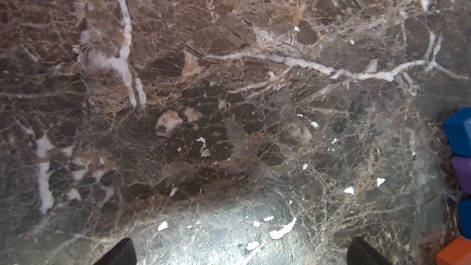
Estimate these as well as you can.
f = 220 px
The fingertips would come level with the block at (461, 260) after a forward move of 4 centimeters.
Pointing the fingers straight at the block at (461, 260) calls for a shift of 17 centimeters to the right and 7 centimeters down.
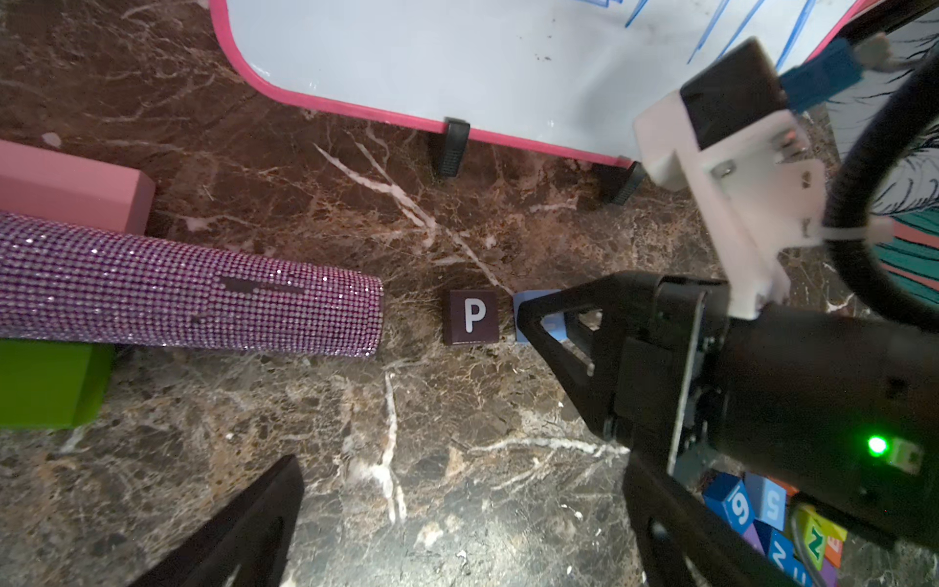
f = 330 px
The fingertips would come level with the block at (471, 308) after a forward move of 10 centimeters.
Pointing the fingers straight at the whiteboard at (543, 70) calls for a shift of 4 centimeters to the right and 10 centimeters up.
